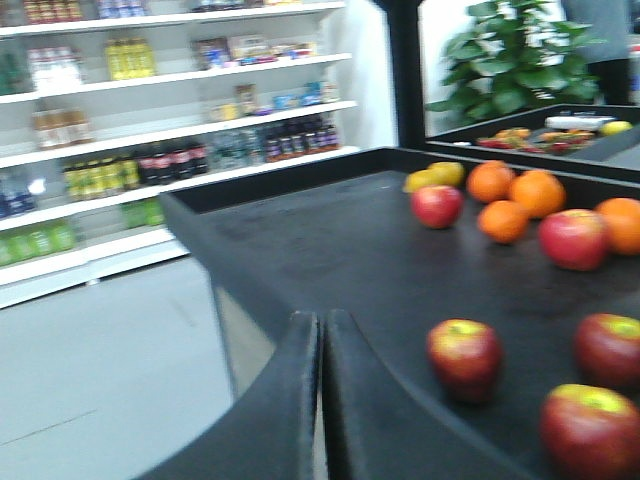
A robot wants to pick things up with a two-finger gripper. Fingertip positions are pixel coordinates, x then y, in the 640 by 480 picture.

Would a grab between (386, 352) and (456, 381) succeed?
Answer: No

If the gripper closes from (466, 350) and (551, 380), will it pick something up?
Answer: No

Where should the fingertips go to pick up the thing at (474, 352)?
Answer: [[420, 357], [513, 362]]

